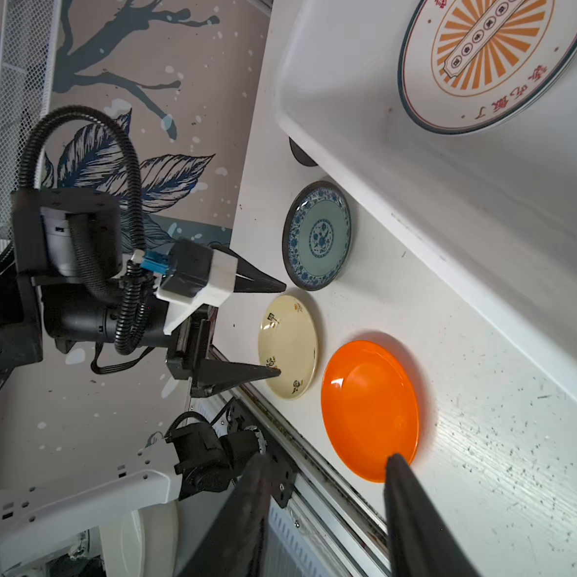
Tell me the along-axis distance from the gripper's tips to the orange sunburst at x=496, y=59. 0.30m.
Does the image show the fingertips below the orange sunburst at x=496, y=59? Yes.
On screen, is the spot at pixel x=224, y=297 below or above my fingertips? Above.
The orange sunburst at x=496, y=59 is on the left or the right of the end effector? Right.
